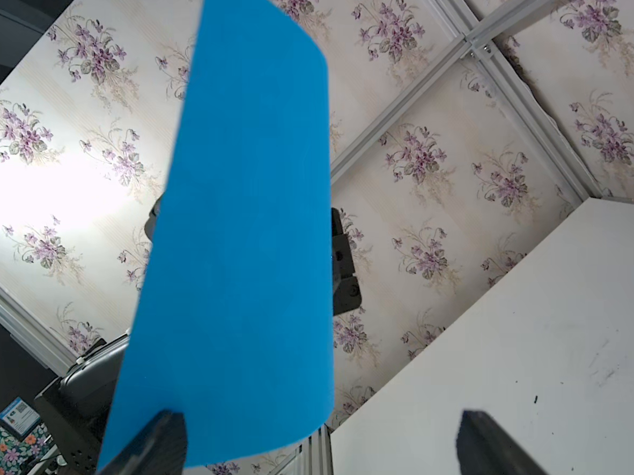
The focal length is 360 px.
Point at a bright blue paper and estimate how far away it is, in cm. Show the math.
Location: (230, 348)
Edges: (208, 463), (306, 34)
Size in the image = sqrt((306 - 208)^2 + (463 - 34)^2) = 440 px
Physical size: about 13.7 cm
Depth = focal length * physical size / size in the image = 360 * 13.7 / 440 = 11.2 cm
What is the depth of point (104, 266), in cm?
75.7
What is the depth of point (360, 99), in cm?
72.4
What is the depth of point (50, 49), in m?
0.680
